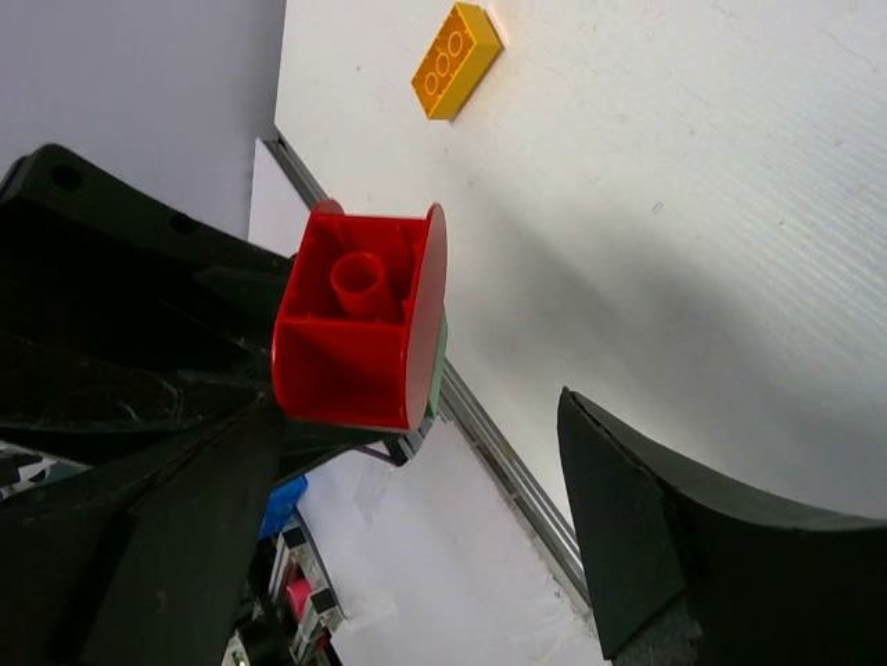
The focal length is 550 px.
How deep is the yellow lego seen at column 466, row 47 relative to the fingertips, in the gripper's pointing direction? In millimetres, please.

About 255mm

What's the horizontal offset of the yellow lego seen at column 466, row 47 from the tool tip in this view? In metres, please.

0.018m to the right

